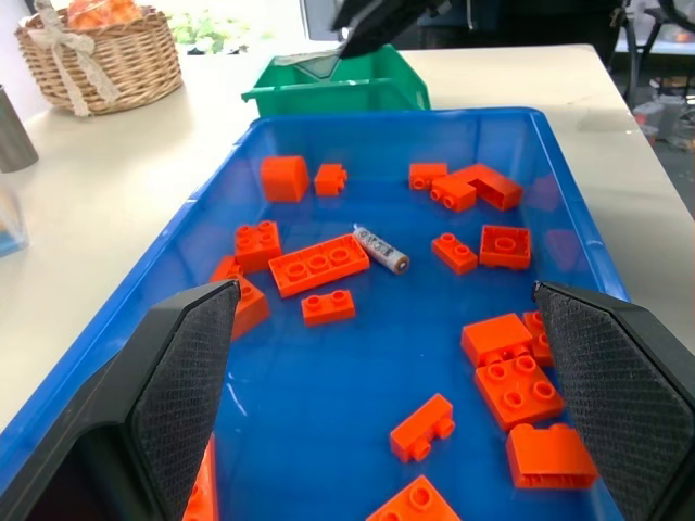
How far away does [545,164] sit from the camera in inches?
10.66

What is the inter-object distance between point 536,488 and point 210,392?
153mm

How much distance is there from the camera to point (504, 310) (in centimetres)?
24.6

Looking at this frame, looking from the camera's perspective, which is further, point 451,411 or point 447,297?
point 447,297

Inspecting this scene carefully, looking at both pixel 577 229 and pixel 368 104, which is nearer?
pixel 577 229

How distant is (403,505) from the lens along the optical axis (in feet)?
0.54

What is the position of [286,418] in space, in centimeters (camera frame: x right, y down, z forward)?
(-2.9, 7.6, 21.0)

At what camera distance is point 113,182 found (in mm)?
437

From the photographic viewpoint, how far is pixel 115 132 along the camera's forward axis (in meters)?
0.53

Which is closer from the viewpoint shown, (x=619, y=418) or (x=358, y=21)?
(x=619, y=418)

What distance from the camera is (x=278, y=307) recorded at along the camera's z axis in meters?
0.27

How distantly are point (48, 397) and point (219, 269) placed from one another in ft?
0.42

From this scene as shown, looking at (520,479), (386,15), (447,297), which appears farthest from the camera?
(386,15)

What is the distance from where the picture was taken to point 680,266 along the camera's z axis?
265mm

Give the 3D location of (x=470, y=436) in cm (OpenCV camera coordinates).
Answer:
(5.6, 7.8, 19.2)

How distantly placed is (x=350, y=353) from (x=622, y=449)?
172 mm

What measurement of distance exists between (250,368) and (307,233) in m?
0.12

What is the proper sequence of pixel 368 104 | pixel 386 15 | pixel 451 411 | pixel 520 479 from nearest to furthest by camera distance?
pixel 520 479 → pixel 451 411 → pixel 386 15 → pixel 368 104

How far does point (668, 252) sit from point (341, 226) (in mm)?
221

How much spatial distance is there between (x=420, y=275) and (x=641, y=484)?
0.21 metres

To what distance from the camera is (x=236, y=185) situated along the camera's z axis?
314 mm

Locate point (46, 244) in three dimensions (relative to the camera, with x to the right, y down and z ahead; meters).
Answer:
(-0.258, -0.017, 0.365)

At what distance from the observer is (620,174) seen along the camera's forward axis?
35.4 cm
